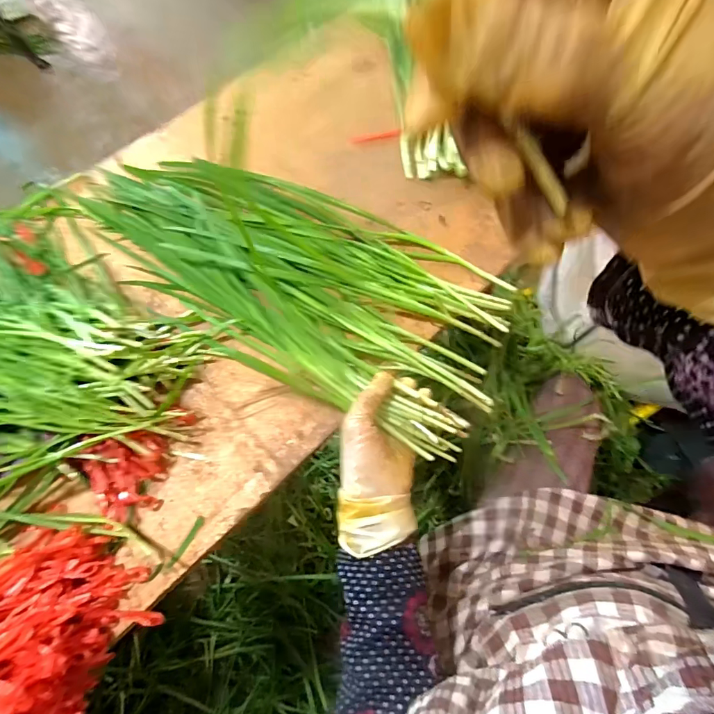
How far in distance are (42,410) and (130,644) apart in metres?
0.691

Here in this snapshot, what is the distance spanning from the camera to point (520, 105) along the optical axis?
102mm

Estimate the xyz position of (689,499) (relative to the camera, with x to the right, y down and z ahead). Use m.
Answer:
(0.492, 0.210, 0.639)

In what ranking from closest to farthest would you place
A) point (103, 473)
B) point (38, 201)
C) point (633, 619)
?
point (633, 619) → point (103, 473) → point (38, 201)

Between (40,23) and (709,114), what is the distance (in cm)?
239.1

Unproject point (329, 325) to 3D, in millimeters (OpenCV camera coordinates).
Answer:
(-27, -31, 427)

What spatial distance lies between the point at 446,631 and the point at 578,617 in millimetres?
122

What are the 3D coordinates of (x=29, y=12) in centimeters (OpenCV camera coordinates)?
(-125.7, -132.3, 165.6)

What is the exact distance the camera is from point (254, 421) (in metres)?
0.420

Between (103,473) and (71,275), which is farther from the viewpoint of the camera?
(71,275)

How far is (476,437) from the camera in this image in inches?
23.00

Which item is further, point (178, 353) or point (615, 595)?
point (178, 353)

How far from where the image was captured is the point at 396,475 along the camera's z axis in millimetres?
362

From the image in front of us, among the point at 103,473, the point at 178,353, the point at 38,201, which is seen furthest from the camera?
the point at 38,201

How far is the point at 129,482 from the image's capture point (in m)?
0.385

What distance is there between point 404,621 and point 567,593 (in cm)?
14.9

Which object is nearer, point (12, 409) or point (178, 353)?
point (12, 409)

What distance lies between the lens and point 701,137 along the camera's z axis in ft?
0.325

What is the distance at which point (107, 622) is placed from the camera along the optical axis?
35.2 cm

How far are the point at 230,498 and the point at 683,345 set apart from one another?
1.162ft

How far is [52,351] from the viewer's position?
35.9cm

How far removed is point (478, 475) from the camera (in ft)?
1.946
